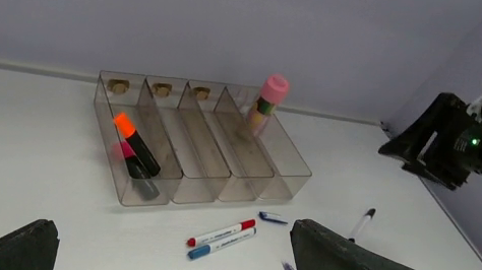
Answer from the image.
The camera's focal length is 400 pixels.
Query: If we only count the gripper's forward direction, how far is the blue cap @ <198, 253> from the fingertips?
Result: 184 mm
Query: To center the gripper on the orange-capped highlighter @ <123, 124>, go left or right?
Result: left
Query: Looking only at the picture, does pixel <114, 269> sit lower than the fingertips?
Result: yes
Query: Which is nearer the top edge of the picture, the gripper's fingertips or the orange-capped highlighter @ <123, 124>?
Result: the orange-capped highlighter @ <123, 124>
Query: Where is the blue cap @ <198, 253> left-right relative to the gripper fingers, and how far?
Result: 20 mm right
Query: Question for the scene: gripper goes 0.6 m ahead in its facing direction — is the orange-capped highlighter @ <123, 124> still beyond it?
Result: no
